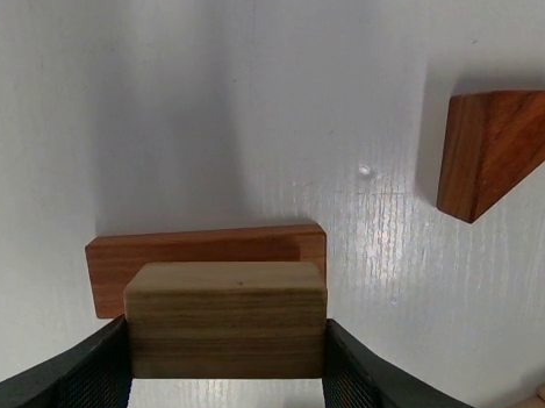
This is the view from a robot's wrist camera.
In this frame rotated by 180 degrees, is the reddish-brown bar @ [207, 245] to the left or right of the reddish wedge @ [503, 135]? Format: JSON
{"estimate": "right"}

Which sideways nudge to the reddish-brown bar @ [207, 245] is the risky one with the reddish wedge @ [503, 135] nearby, right or left from the camera's view? Format: JSON
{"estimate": "right"}

